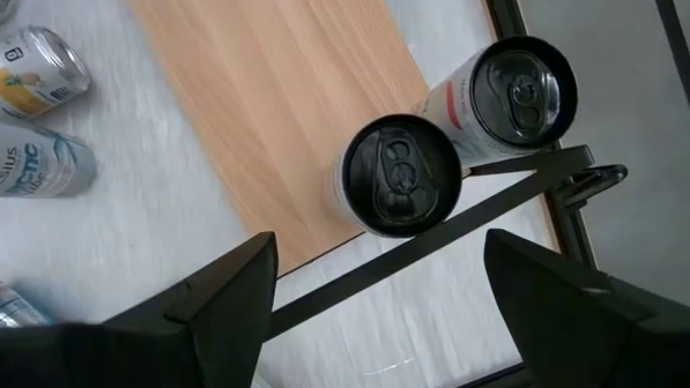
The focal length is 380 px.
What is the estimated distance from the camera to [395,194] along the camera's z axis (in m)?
0.164

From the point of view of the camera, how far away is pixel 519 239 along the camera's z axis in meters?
0.097

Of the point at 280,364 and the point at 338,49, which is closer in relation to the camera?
the point at 338,49

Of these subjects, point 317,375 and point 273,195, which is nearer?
point 273,195

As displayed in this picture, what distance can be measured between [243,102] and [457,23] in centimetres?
23.3

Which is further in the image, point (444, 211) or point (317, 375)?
point (317, 375)

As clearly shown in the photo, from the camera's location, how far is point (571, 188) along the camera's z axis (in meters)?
0.365

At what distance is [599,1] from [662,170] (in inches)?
25.68

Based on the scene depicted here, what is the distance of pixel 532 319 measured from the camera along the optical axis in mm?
84

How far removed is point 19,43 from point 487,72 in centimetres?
33.1

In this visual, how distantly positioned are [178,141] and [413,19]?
258 mm

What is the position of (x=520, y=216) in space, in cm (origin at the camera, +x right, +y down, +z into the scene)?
(17.9, 2.3, 38.2)

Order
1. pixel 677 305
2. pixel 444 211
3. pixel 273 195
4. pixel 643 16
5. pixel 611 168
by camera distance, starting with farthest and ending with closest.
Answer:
1. pixel 643 16
2. pixel 611 168
3. pixel 273 195
4. pixel 444 211
5. pixel 677 305

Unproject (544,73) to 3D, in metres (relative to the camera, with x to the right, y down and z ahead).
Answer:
(0.094, -0.057, 0.175)

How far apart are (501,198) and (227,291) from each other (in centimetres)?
16.0

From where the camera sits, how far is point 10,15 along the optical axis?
0.328 metres

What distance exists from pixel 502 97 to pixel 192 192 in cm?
27.6

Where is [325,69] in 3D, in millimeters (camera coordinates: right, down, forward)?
(-17, -106, 319)

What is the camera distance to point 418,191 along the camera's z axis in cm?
16.5

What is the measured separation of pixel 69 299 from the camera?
1.075ft

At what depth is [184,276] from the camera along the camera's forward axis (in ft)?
1.117

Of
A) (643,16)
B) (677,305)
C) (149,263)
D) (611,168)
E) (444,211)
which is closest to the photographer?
(677,305)

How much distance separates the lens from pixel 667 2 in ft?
4.519
